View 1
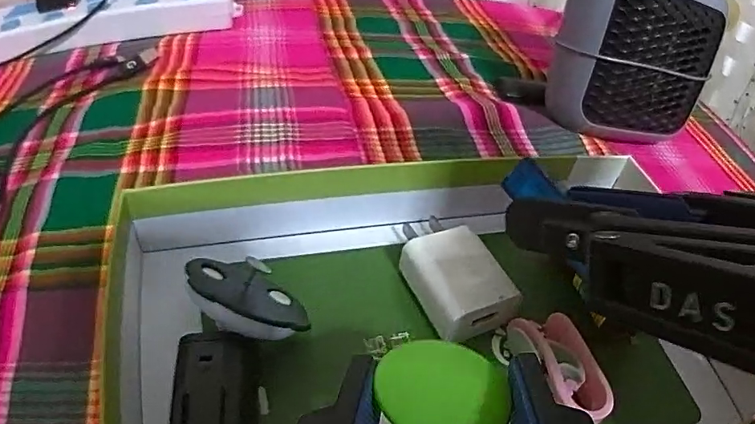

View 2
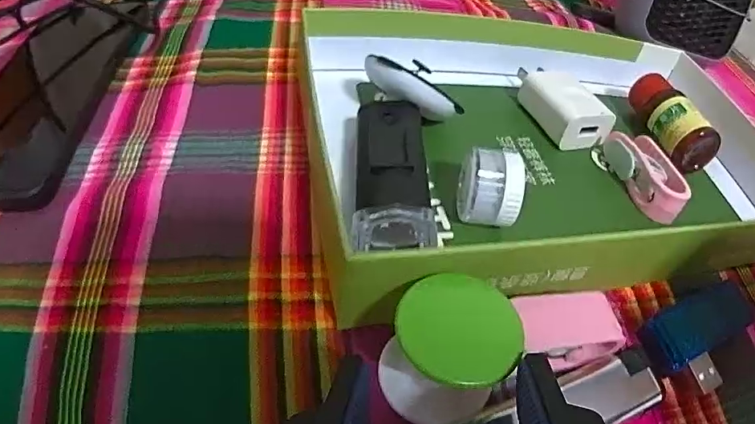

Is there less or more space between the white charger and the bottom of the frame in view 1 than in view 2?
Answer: less
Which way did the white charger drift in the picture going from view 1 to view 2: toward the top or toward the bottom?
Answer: toward the top
